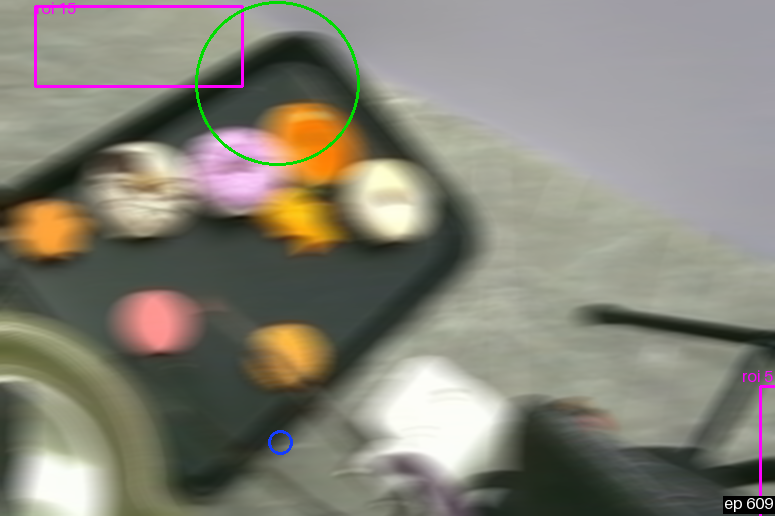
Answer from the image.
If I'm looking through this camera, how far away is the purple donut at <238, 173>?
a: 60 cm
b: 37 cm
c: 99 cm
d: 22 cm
a: 60 cm
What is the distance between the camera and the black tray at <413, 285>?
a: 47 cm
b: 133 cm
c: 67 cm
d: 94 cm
c: 67 cm
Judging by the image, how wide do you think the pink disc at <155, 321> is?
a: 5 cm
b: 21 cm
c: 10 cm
a: 5 cm
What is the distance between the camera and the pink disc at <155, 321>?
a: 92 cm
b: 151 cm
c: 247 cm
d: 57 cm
d: 57 cm
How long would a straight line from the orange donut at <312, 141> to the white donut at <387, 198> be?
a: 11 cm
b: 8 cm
b: 8 cm
